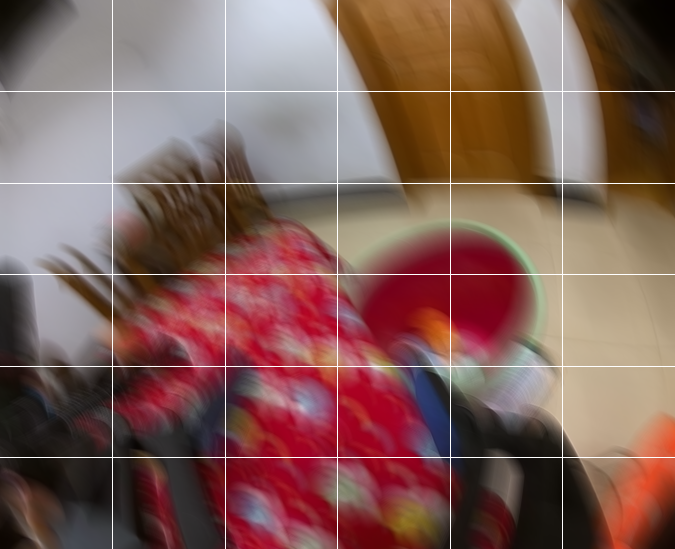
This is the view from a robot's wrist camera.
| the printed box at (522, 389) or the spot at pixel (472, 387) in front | spot at pixel (472, 387) |
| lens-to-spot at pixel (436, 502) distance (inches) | 4 |
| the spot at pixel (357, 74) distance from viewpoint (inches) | 45 |
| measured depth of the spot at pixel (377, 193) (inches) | 68 |
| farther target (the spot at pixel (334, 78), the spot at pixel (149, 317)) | spot at pixel (334, 78) |
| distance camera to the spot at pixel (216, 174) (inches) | 54 |
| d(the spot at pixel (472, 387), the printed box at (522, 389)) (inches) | 10 |
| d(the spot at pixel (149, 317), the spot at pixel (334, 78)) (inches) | 63 |
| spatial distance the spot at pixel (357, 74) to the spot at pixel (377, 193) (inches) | 33 |
